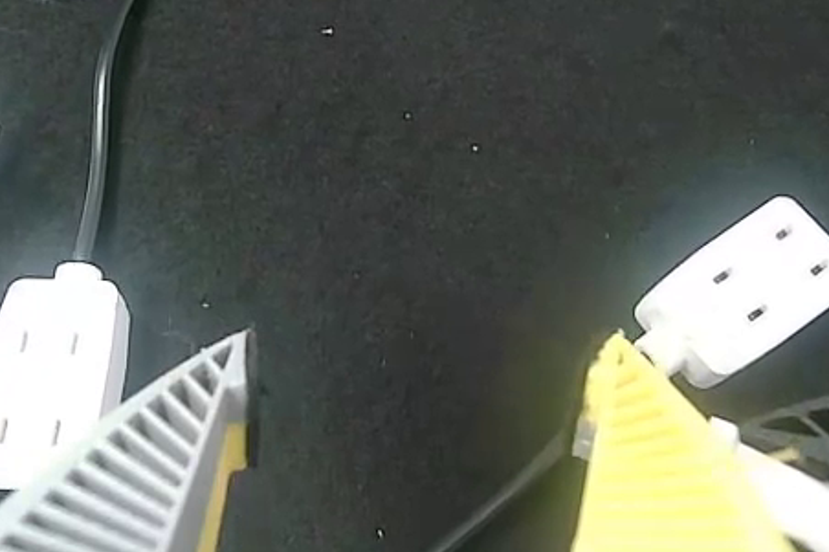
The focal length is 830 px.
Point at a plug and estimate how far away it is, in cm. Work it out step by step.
Position in the image: (773, 274)
Edge pixels: (705, 247), (776, 345)
Size in the image = sqrt((776 - 705)^2 + (345 - 247)^2) = 121 px
True size: about 2.9 cm
Distance from the camera = focal length * true size / size in the image = 830 * 2.9 / 121 = 19.9 cm
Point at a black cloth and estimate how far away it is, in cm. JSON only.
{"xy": [463, 66], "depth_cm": 26.9}
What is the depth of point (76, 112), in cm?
25.8
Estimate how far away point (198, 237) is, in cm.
23.9
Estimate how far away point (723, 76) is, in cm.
26.9
